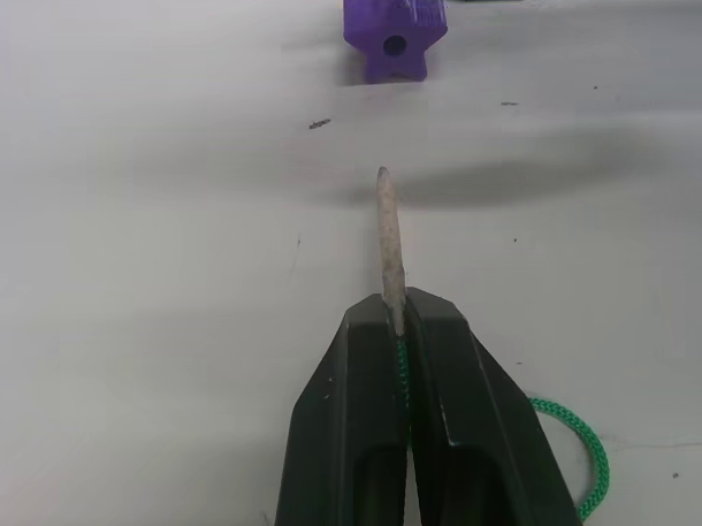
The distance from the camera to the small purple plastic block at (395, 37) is 6.0 in.
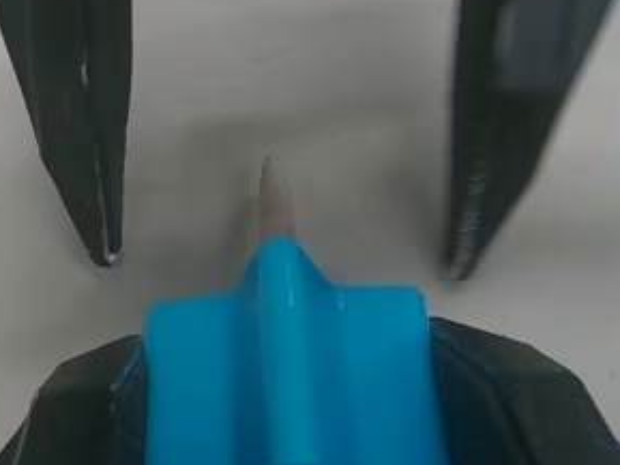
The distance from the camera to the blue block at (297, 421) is 3.0 in.
